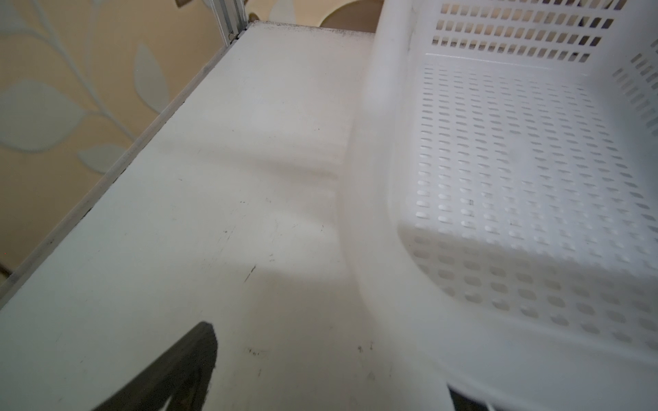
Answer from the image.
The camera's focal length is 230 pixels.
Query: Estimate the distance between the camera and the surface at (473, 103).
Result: 0.234 metres
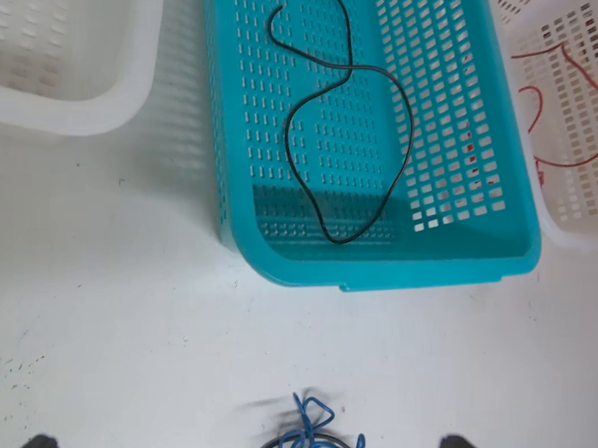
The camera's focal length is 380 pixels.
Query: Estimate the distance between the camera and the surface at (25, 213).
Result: 0.215 metres
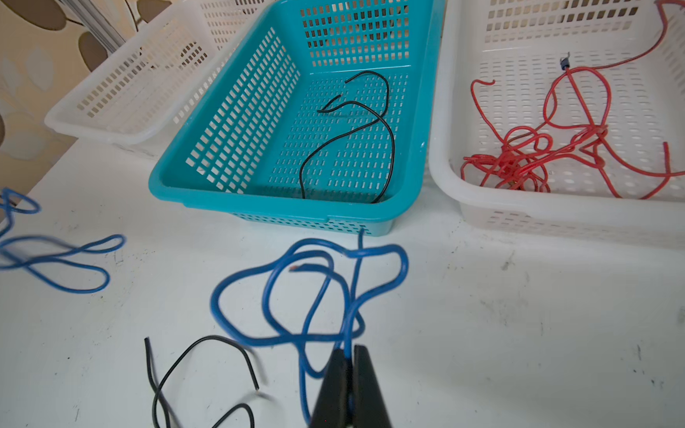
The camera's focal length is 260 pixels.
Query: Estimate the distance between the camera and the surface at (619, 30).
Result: 0.316 metres
